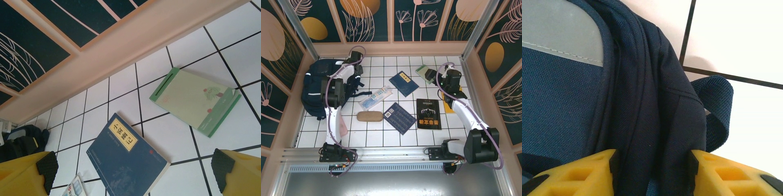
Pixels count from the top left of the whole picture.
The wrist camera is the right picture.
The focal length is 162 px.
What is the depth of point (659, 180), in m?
0.09
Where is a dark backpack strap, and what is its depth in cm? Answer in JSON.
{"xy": [717, 110], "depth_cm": 9.9}
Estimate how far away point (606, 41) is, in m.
0.09
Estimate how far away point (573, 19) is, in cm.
9.1
